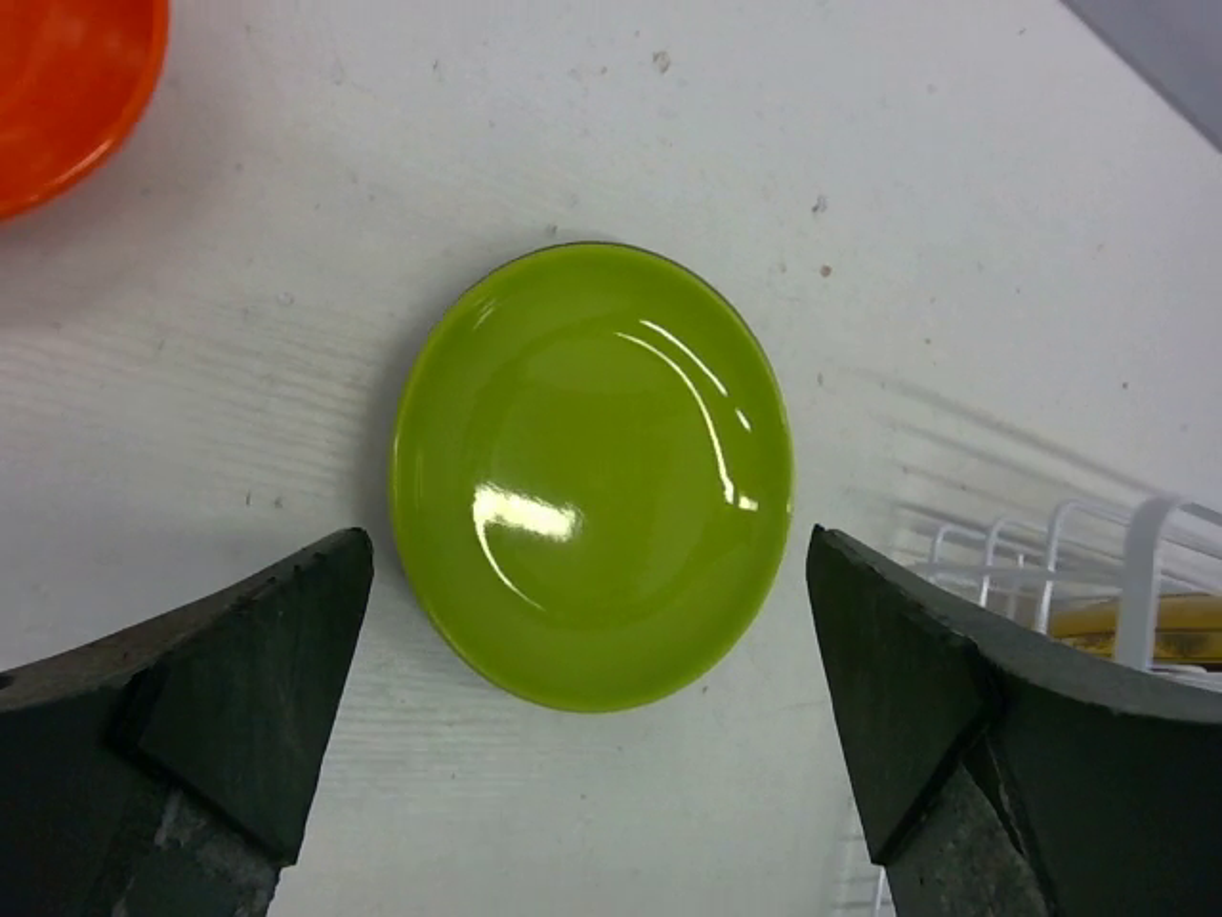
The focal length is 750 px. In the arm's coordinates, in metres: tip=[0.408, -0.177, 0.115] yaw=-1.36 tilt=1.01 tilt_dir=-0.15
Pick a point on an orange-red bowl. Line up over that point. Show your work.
Orange-red bowl: pixel (79, 58)
Spot straight below the gripper: (449, 563)
Offset right in the image ≈ -0.093 m
Offset up in the image ≈ 0.113 m
Image right, in the arm's axes = (cos(yaw), sin(yaw)) = (cos(-1.36), sin(-1.36)) = (0.209, -0.978)
Image up, in the arm's axes = (-sin(yaw), cos(yaw)) = (0.978, 0.209)
Move = offset right * image right + offset up * image up = -0.093 * (0.209, -0.978) + 0.113 * (0.978, 0.209) = (0.091, 0.115) m
Goal = tip + move = (0.408, -0.177) + (0.091, 0.115) = (0.499, -0.062) m
Length of the move = sqrt(0.091^2 + 0.115^2) = 0.147 m
Lined up before the move (within 0.02 m)? 0.147 >= 0.02, so no
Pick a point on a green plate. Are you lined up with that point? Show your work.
Green plate: pixel (592, 467)
Spot straight below the gripper: (449, 563)
Offset right in the image ≈ 0.051 m
Offset up in the image ≈ 0.032 m
Image right, in the arm's axes = (cos(yaw), sin(yaw)) = (cos(-1.36), sin(-1.36)) = (0.209, -0.978)
Image up, in the arm's axes = (-sin(yaw), cos(yaw)) = (0.978, 0.209)
Move = offset right * image right + offset up * image up = 0.051 * (0.209, -0.978) + 0.032 * (0.978, 0.209) = (0.042, -0.043) m
Goal = tip + move = (0.408, -0.177) + (0.042, -0.043) = (0.450, -0.220) m
Length of the move = sqrt(0.042^2 + (-0.043)^2) = 0.060 m
Lined up (within 0.02 m)? 0.060 >= 0.02, so no
